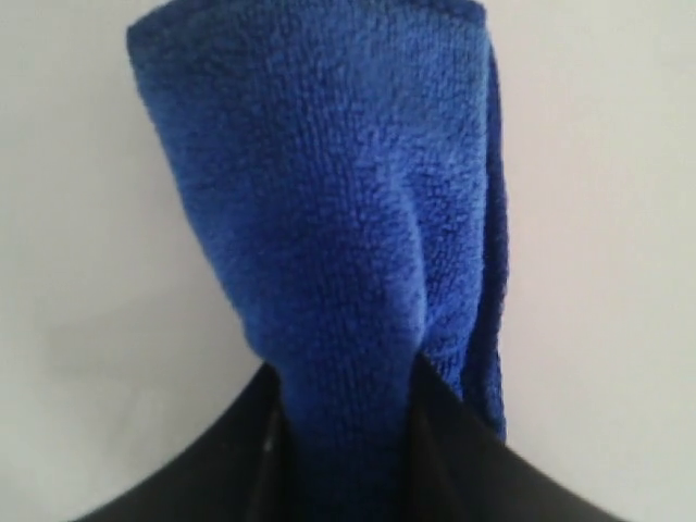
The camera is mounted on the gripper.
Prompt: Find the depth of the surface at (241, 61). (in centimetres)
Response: 8.3 cm

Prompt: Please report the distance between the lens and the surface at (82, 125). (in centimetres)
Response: 12.2 cm

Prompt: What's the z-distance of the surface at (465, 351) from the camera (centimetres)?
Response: 13.4 cm

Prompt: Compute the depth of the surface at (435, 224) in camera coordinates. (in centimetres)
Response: 10.5 cm

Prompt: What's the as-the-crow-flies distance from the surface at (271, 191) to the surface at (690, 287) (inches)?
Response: 5.0 in

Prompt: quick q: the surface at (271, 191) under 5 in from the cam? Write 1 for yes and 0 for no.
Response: 1

